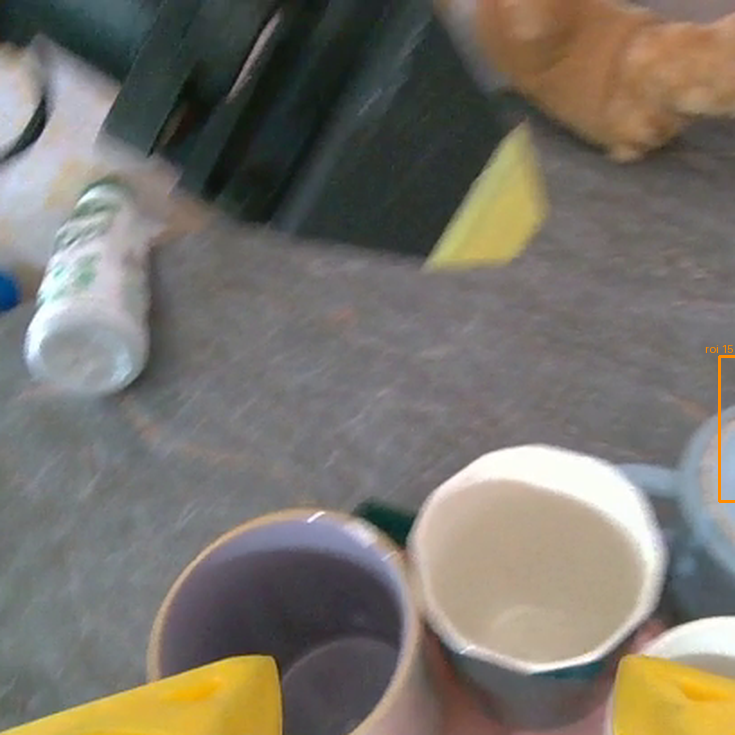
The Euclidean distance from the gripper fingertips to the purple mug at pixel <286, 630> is 21.9 centimetres.
